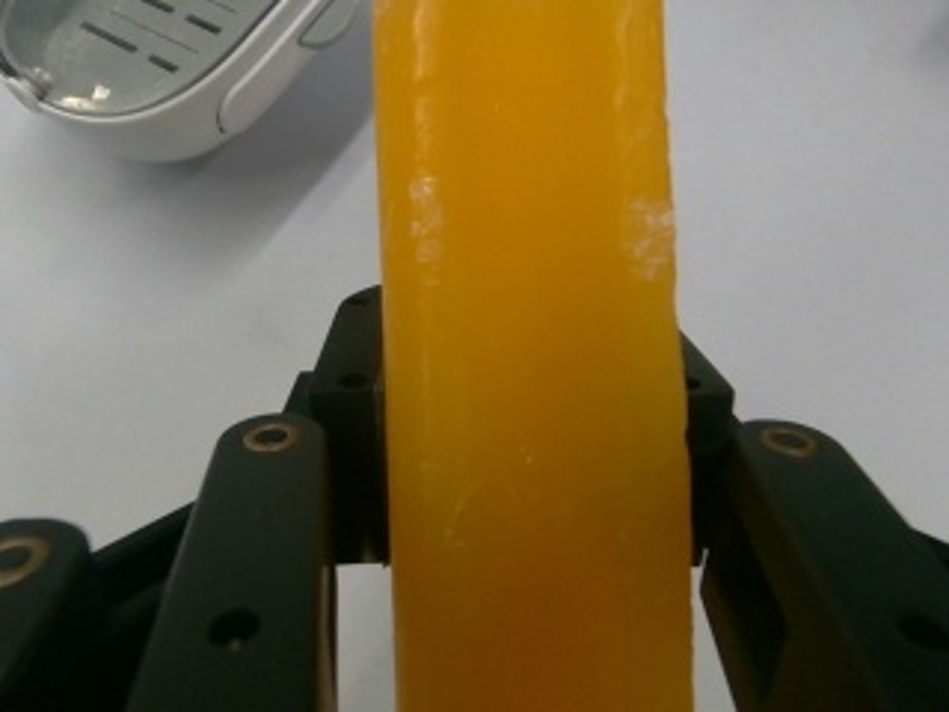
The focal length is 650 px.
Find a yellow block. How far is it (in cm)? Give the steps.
Location: (535, 422)
Edges: (388, 360), (678, 350)
Span in pixels = √((678 − 388)² + (360 − 350)²) = 290 px
Physical span ≈ 3.4 cm
Depth = focal length × physical span ÷ span in pixels = 650 × 3.4 ÷ 290 = 7.6 cm
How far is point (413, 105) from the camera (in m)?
0.075
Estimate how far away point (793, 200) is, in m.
0.226
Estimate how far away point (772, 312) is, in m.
0.217
